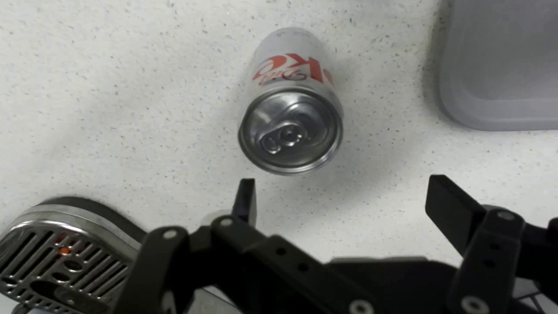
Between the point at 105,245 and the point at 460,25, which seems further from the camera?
the point at 105,245

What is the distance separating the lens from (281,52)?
182 mm

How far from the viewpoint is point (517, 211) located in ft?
1.09

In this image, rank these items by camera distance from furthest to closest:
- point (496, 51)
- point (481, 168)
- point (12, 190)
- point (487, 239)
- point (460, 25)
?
point (12, 190), point (481, 168), point (496, 51), point (460, 25), point (487, 239)

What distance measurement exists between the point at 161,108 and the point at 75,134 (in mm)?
90

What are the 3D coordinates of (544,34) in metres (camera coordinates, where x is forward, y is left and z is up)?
(0.227, -0.187, 0.085)

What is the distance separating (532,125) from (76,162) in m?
0.41

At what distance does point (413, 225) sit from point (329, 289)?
0.31m

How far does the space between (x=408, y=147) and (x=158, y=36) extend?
0.23 m

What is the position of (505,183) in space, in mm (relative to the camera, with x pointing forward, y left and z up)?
(311, -218, -29)

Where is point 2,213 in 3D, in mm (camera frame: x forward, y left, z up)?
(359, 315, -68)

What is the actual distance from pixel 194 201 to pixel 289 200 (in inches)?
3.97

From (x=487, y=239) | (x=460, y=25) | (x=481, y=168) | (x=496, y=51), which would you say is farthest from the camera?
(x=481, y=168)

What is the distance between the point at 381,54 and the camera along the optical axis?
0.789 ft

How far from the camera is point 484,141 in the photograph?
28.3cm

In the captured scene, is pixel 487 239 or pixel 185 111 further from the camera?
pixel 185 111

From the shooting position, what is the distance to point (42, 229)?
30.5 cm

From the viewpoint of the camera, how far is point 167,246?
0.10 m

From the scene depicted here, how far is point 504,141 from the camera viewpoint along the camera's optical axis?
0.928ft

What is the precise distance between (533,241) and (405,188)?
0.22 m

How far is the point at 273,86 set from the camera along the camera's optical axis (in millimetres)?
149

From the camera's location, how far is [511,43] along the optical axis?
0.23 meters
